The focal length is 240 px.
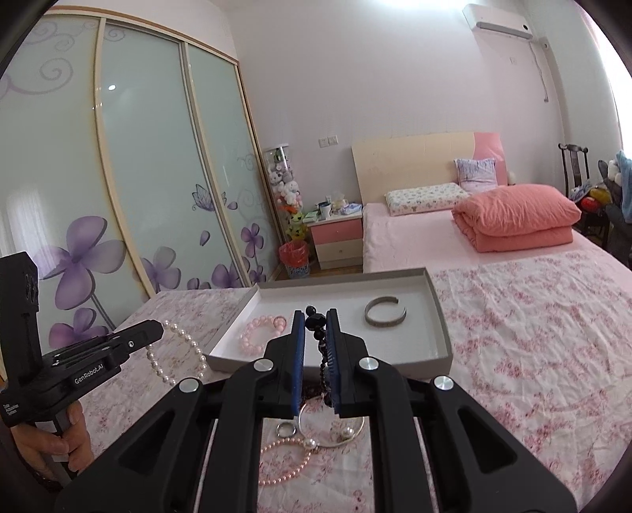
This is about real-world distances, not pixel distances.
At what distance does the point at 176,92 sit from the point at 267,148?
1159mm

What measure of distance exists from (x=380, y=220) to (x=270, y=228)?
3.620 feet

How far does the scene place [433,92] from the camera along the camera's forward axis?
1.675 metres

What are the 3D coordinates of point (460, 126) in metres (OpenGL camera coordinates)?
(1.357, 1.214, -1.744)

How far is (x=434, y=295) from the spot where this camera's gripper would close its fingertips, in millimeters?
260

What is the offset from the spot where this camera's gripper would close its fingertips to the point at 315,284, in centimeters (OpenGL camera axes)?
(-0.2, -1.6, -32.4)

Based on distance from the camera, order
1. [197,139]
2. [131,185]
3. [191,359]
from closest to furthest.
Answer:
[191,359]
[131,185]
[197,139]

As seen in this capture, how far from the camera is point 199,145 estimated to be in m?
1.413

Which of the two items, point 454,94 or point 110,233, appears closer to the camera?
point 110,233

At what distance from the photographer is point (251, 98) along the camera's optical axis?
2.018 metres

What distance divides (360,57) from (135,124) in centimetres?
195.4

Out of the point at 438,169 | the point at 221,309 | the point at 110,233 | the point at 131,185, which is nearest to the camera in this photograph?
the point at 221,309

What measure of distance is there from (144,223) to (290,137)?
1.628 metres

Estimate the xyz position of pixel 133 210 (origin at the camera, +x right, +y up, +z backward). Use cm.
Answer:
(-87.8, 22.2, -91.8)

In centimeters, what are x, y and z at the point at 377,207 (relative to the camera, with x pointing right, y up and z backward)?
(52.7, 41.7, -200.9)

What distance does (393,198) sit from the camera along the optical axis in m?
1.828

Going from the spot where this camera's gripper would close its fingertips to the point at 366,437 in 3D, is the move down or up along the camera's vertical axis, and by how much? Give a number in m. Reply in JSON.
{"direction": "down", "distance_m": 0.140}

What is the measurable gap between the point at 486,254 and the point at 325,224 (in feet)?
4.399

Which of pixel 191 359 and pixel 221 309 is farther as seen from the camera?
pixel 221 309

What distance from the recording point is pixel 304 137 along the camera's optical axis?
211.4 centimetres

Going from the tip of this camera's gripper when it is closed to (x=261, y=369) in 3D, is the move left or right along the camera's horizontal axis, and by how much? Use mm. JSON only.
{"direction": "left", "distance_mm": 18}

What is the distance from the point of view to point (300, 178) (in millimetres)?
2281

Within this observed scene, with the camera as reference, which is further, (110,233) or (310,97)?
(310,97)

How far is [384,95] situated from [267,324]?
222.7 centimetres

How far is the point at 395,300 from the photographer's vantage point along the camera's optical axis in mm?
374

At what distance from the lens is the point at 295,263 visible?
211.4 cm

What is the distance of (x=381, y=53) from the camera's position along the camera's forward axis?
1.612 meters
